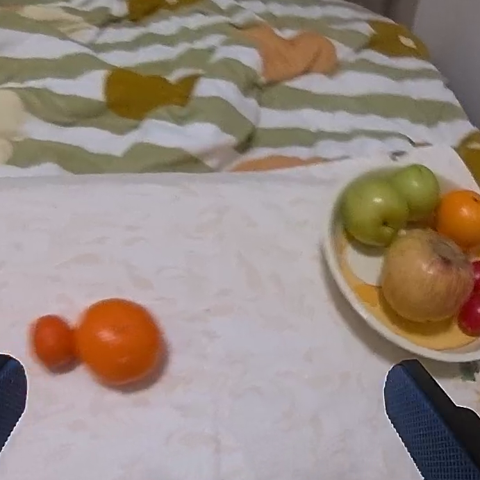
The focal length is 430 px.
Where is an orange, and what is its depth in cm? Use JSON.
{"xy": [119, 340], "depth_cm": 25.5}
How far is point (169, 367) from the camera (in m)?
0.287
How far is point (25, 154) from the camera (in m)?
0.669
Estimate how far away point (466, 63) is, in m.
0.958
